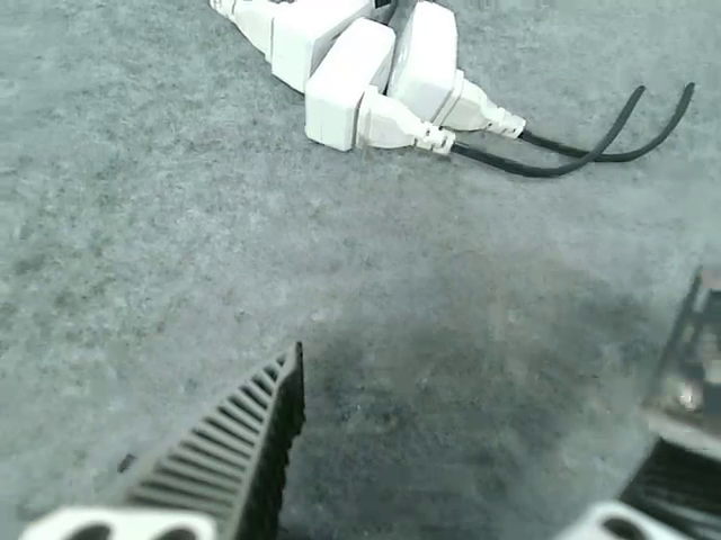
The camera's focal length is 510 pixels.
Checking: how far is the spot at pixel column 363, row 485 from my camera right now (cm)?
15.0 cm
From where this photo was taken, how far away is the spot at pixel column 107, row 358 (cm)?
14.9 cm
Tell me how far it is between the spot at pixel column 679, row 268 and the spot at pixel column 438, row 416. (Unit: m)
0.111 m
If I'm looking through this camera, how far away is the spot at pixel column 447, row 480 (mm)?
155 mm
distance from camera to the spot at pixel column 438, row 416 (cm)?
16.0 cm
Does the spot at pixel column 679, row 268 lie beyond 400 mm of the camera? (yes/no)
no
